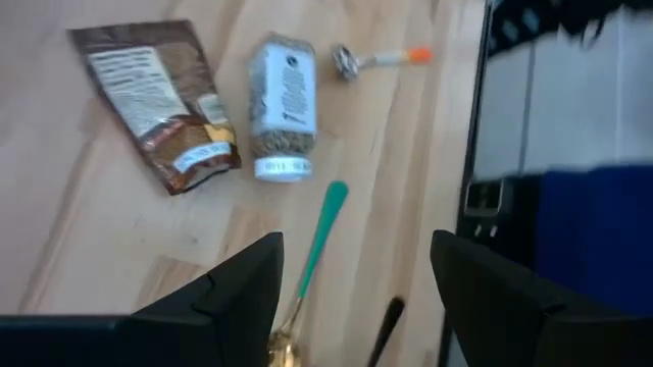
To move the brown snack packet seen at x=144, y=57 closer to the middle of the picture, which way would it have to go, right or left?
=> Right.
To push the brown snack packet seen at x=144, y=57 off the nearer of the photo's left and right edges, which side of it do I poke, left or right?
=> Right.
